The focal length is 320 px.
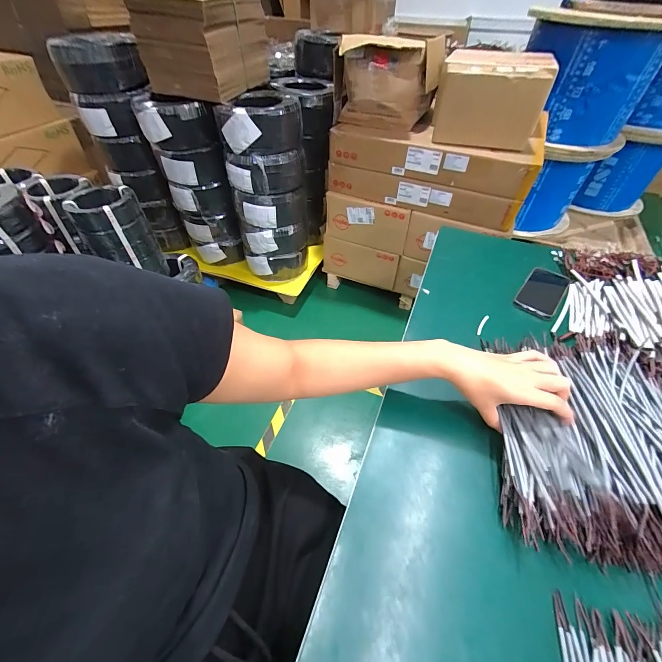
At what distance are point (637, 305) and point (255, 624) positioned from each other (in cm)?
76.0

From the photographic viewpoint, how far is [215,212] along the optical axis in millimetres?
1521

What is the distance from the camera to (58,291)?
0.177 meters

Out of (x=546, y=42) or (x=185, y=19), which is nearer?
(x=185, y=19)

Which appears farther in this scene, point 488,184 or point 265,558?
point 488,184

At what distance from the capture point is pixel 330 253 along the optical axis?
1.628 metres

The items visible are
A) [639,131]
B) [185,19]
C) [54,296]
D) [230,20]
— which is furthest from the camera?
[639,131]

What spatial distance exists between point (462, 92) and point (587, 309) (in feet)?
3.254

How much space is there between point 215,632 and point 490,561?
0.994 feet

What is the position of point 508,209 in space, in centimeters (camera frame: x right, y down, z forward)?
(65.0, -44.3, 116.3)

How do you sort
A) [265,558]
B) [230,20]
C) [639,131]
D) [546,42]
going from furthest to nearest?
[639,131], [546,42], [230,20], [265,558]

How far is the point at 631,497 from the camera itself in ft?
1.082

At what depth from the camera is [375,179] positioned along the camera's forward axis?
1.315 m

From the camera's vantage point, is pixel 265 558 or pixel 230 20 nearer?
pixel 265 558

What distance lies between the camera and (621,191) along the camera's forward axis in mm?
2072

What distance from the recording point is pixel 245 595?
1.228 feet

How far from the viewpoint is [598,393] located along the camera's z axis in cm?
41.7

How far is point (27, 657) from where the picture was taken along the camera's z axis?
6.73 inches

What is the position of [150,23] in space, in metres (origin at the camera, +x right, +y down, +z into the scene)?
(-0.614, -1.043, 1.081)

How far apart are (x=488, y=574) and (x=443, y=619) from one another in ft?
0.219

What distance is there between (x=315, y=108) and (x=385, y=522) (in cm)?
152.0

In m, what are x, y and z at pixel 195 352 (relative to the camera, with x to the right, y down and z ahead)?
(-0.106, 0.017, 0.249)

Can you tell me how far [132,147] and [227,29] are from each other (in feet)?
2.098
